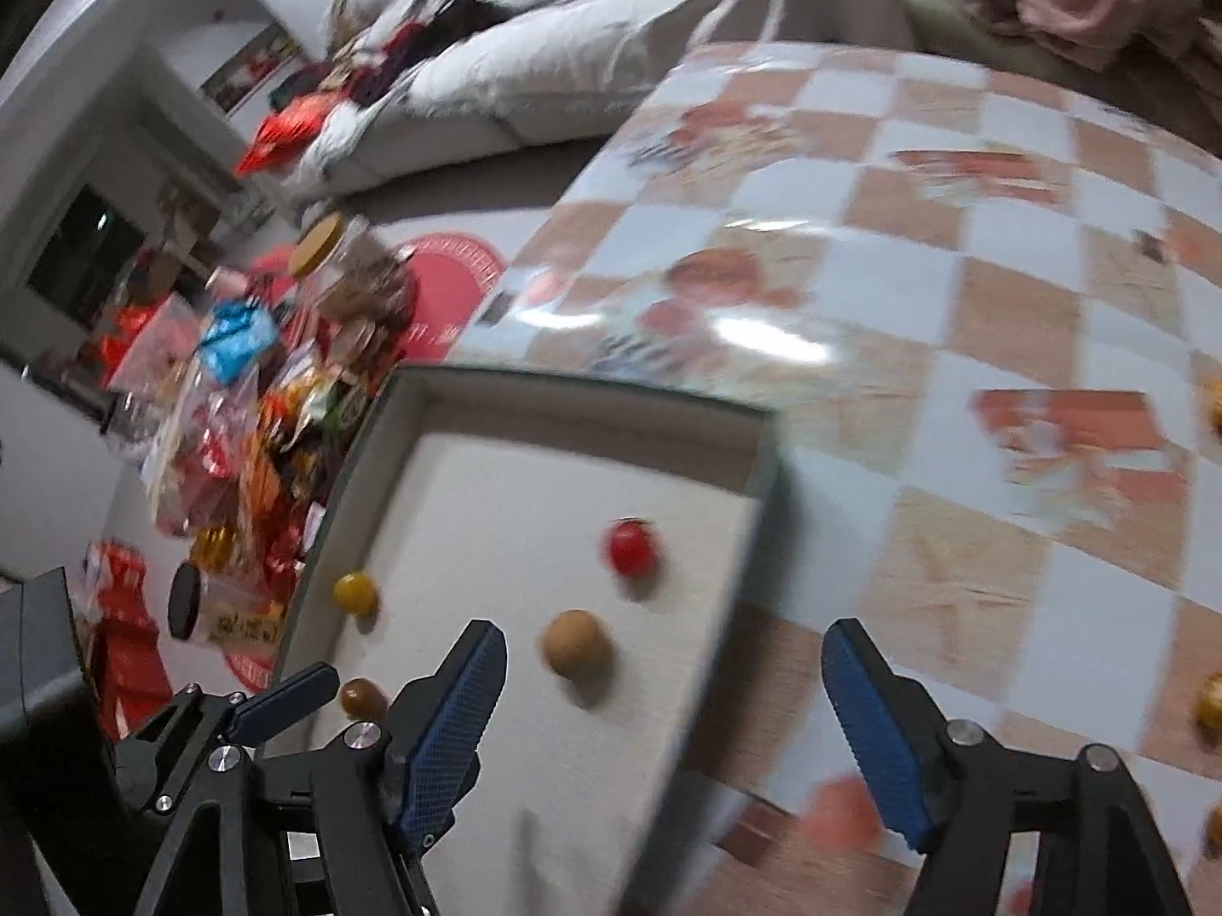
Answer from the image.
Q: Would a 4 cm slot accommodate the rough tan round fruit near (578, 648) widthwise? Yes or no?
A: Yes
Q: Tell me the distance from the camera to the rough tan round fruit near (578, 648).
A: Roughly 17.7 cm from the viewpoint.
